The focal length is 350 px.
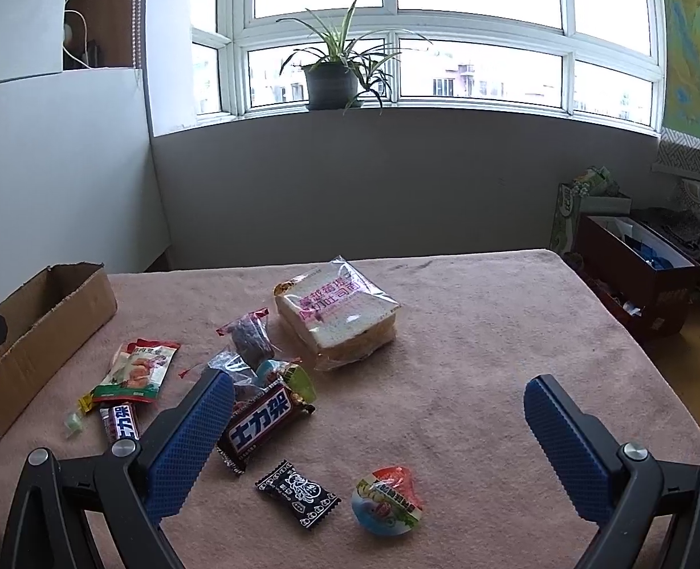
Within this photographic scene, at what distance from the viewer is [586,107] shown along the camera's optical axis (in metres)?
1.34

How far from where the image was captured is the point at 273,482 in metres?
0.20

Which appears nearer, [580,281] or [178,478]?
[178,478]

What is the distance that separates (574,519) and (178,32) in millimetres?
1336

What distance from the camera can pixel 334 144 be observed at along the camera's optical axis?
2.636 ft

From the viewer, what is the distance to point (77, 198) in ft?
1.79

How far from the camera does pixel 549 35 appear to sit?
116.1 cm

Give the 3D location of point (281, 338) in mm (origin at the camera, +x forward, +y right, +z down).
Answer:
(340, -68, 54)

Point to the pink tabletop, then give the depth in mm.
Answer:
(488, 370), 275 mm

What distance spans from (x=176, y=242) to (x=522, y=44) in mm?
1665

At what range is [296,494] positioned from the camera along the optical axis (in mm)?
184

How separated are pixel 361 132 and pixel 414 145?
0.13 meters

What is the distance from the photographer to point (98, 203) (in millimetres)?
615

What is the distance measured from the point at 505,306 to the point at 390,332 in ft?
0.45

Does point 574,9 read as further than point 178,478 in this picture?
Yes

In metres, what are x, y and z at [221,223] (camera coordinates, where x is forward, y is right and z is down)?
(0.906, -0.353, -0.164)

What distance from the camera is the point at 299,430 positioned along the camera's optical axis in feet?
0.79

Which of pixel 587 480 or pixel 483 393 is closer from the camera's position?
pixel 587 480
